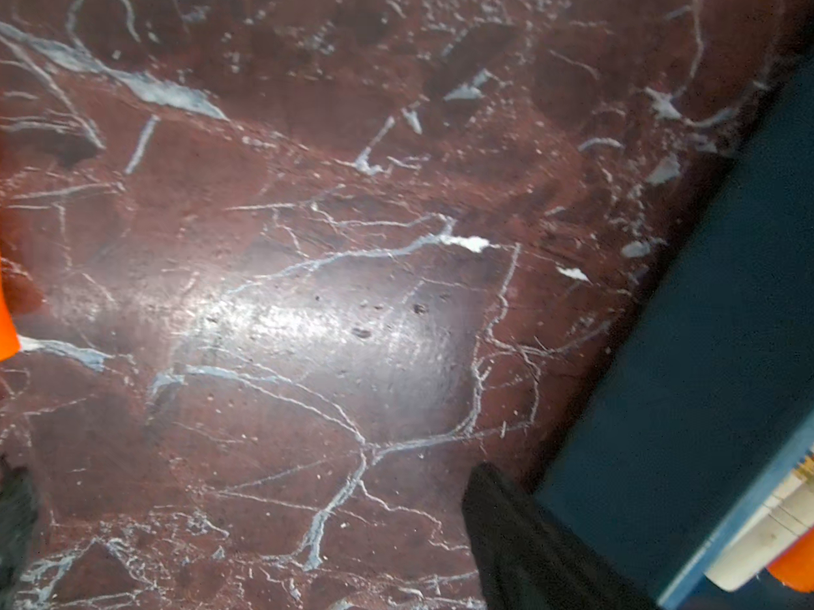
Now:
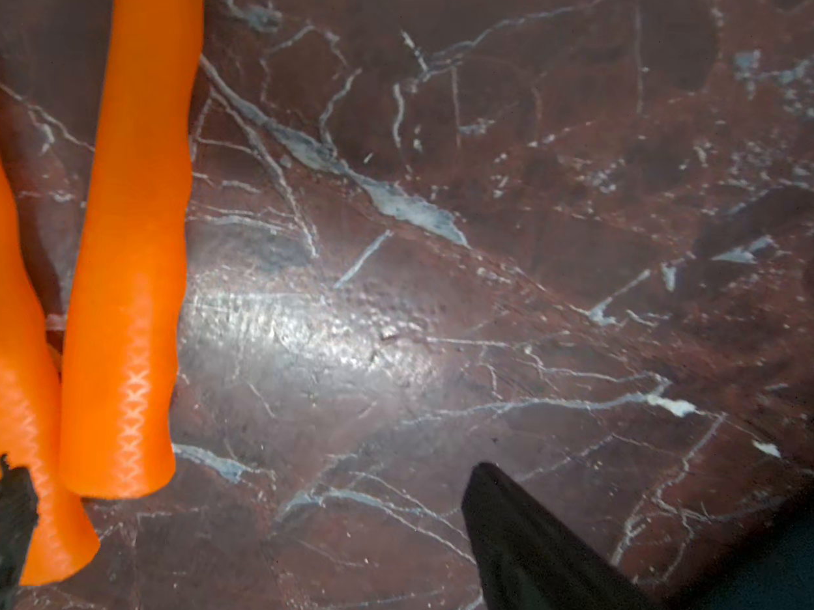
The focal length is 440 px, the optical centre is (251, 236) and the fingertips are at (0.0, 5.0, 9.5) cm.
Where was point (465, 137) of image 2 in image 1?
[190, 24]
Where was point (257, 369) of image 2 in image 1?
[85, 258]
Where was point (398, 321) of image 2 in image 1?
[191, 196]
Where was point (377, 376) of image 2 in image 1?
[190, 249]
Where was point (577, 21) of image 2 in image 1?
out of view
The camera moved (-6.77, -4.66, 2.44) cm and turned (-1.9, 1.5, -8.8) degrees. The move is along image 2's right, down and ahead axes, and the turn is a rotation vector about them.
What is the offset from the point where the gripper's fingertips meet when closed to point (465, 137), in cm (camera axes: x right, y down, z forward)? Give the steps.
In image 1: (190, 24)
Lens distortion: small
Corrected for the turn = (190, 24) rotated by (1.9, -1.5, 8.8) degrees = (212, -3)
Shift in x = 212 - 465 = -253 px
Pixels from centre = 212 - 251 = -39 px
Depth = (focal length · move right - pixels from centre · move ahead) / shift = (440 · (-6.77) - (-39) · 2.44) / (-253) = (-2978.8 - (-95.16)) / (-253) = -2883.64 / (-253) = 11.4 cm
Right of the camera ≈ 5.5 cm
Down from the camera ≈ -2.4 cm
Offset = (right, down, depth) - fingertips = (5.5, -2.4, 11.4) - (0.0, 5.0, 9.5) = (5.5, -7.4, 1.9) cm
Would the fingertips close on that exact spot? no
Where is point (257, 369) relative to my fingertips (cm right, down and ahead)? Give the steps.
In image 1: (85, 258)
Lens distortion: small
Corrected for the turn = (85, 258) rotated by (1.9, -1.5, 8.8) degrees = (71, 217)
Shift in x = 71 - 257 = -186 px
Pixels from centre = 71 - 251 = -180 px
Depth = (focal length · move right - pixels from centre · move ahead) / shift = (440 · (-6.77) - (-180) · 2.44) / (-186) = (-2978.8 - (-439.2)) / (-186) = -2539.6 / (-186) = 13.7 cm
Right of the camera ≈ 0.2 cm
Down from the camera ≈ 3.9 cm
Offset = (right, down, depth) - fingertips = (0.2, 3.9, 13.7) - (0.0, 5.0, 9.5) = (0.2, -1.1, 4.2) cm
Would the fingertips close on that exact spot? no
